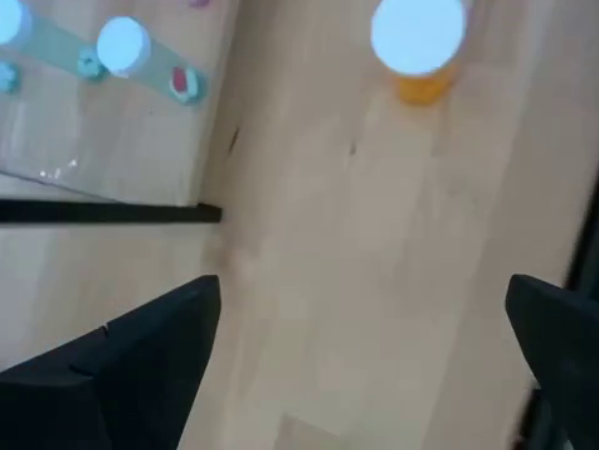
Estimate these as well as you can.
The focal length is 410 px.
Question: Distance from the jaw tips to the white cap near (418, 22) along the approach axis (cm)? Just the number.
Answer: 12.5

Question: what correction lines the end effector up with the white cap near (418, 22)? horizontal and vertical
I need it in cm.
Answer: right 3.6 / up 8.2

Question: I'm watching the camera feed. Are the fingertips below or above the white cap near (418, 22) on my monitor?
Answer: below

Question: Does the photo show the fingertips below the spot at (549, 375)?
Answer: no

